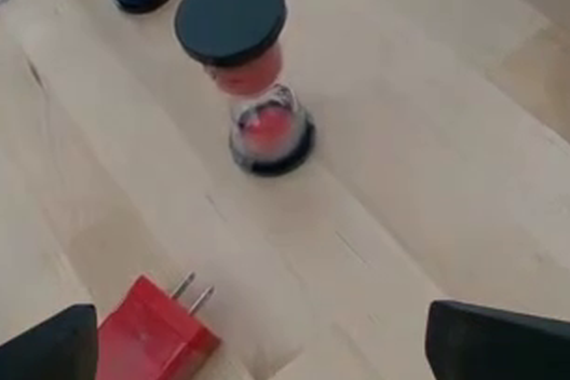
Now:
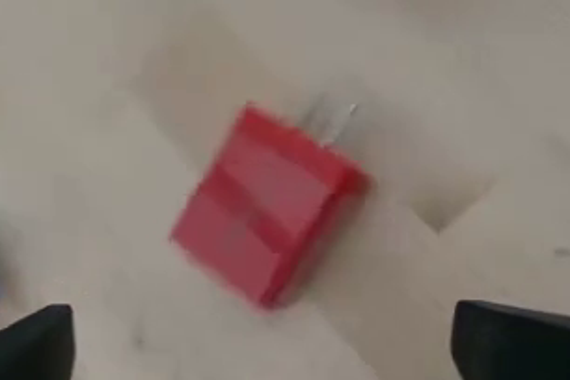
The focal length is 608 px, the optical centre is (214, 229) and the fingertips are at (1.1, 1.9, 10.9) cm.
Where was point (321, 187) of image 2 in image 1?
[183, 339]
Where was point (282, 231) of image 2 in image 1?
[150, 368]
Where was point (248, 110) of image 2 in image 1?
[141, 280]
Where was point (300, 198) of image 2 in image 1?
[169, 345]
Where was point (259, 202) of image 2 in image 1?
[139, 345]
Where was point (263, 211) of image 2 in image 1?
[140, 352]
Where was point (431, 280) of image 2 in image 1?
out of view
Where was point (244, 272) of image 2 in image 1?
out of view
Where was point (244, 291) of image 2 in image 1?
out of view
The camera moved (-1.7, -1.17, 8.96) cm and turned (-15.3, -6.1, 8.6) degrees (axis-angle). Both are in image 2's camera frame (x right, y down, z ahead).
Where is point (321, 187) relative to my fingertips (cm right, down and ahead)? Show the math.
Same point in image 1: (183, 339)
Lens distortion: small
Without the rotation = (183, 339) rotated by (15.3, 6.1, -8.6) degrees = (252, 174)
Parallax in x = 252 - 321 = -69 px
Pixels from centre = 252 - 214 = 38 px
Depth = (focal length × move right - pixels from centre × move ahead) / parallax = (608 × (-1.7) - 38 × 8.96) / (-69) = (-1033.6 - 340.48) / (-69) = -1374.08 / (-69) = 19.9 cm
Right of the camera = (x - centre x) × depth / focal length = (321 - 214) × 19.9 / 608 = 3.5 cm
Down from the camera = (y - centre y) × depth / focal length = (187 - 229) × 19.9 / 608 = -1.4 cm
From the fingertips = (right, down, depth) - fingertips = (3.5, -1.4, 19.9) - (1.1, 1.9, 10.9) = (2.4, -3.3, 9.0) cm
Between the fingers? no
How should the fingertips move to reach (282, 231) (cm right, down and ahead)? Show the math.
Same point in image 1: (150, 368)
Lens distortion: small
Without the rotation = (150, 368) rotated by (15.3, 6.1, -8.6) degrees = (225, 206)
Parallax in x = 225 - 282 = -57 px
Pixels from centre = 225 - 214 = 11 px
Depth = (focal length × move right - pixels from centre × move ahead) / parallax = (608 × (-1.7) - 11 × 8.96) / (-57) = (-1033.6 - 98.56) / (-57) = -1132.16 / (-57) = 19.9 cm
Right of the camera = (x - centre x) × depth / focal length = (282 - 214) × 19.9 / 608 = 2.2 cm
Down from the camera = (y - centre y) × depth / focal length = (231 - 229) × 19.9 / 608 = 0.1 cm
From the fingertips = (right, down, depth) - fingertips = (2.2, 0.1, 19.9) - (1.1, 1.9, 10.9) = (1.1, -1.8, 9.0) cm
Between the fingers? no
